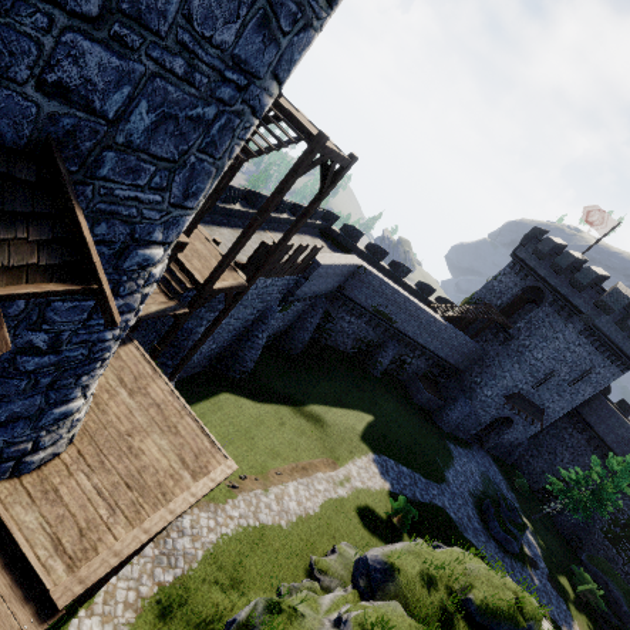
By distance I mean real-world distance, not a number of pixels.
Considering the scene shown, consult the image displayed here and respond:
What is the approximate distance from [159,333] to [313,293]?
14107 mm

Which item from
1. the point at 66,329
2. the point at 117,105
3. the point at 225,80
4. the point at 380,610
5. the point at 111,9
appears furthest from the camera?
the point at 380,610

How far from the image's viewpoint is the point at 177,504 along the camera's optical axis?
8723 mm

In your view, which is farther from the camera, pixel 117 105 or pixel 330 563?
pixel 330 563

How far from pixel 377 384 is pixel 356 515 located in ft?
54.4

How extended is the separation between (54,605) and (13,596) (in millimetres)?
584

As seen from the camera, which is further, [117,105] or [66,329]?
[66,329]

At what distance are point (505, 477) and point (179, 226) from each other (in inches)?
1759

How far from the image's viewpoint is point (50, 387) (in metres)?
6.75

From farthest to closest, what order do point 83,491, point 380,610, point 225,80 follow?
point 380,610 → point 83,491 → point 225,80

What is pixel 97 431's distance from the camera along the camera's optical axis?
8.66 meters

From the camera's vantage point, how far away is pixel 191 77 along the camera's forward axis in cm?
453

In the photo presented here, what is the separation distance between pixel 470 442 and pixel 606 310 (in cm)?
1599

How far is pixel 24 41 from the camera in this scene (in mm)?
3112

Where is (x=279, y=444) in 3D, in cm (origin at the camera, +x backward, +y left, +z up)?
(-2451, 204, -716)

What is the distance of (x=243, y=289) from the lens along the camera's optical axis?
58.2ft

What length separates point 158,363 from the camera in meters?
19.1

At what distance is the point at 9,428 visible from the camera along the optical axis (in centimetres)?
644

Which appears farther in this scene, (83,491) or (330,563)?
(330,563)

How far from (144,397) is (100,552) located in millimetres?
3865

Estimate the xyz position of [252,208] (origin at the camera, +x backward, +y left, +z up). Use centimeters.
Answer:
(-2451, 347, 564)

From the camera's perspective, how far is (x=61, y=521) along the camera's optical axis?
22.7 ft

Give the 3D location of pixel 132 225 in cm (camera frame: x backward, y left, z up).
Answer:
(-554, 229, 111)
